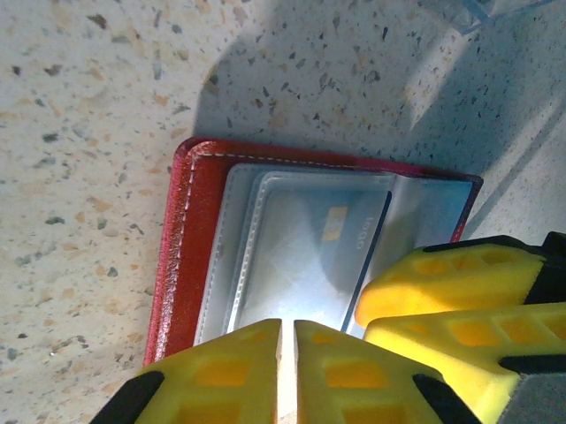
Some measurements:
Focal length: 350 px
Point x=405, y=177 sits 12 cm from the camera.
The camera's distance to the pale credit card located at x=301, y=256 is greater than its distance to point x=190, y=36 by 4 cm.
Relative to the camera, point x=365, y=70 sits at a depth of 10 cm.
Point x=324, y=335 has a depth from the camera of 8 cm.
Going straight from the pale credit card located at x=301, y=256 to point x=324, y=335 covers 3 cm.
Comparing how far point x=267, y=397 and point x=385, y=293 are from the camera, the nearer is point x=267, y=397.
